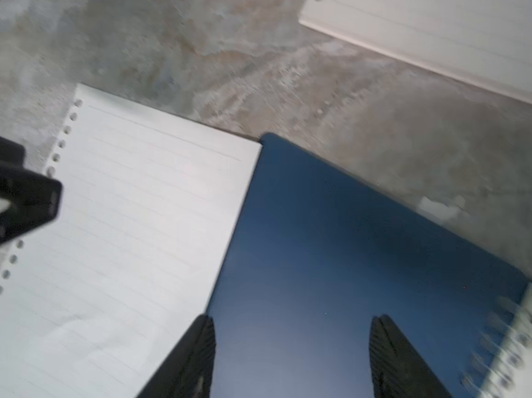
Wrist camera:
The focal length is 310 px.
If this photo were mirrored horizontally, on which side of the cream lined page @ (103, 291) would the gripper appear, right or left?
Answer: left
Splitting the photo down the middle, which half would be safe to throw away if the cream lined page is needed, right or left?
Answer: right
